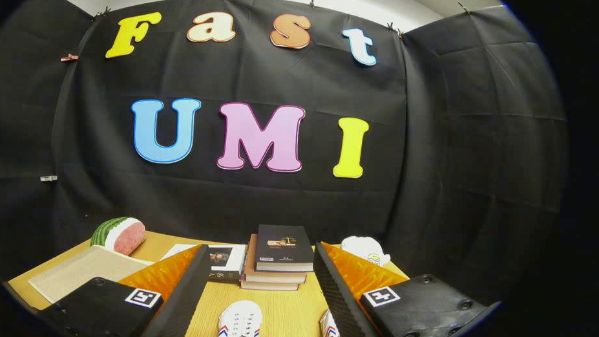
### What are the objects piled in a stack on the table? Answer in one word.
Books

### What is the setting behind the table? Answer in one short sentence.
A black cloth backdrop with colorful letters hangs behind the table.

### If I'm looking through this camera, how far away is the wooden table located at (x=274, y=312)?
About 16.2 inches.

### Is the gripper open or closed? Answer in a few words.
It is open

### Depth of the spot located at (x=225, y=259) from the viewer?
About 21.5 inches.

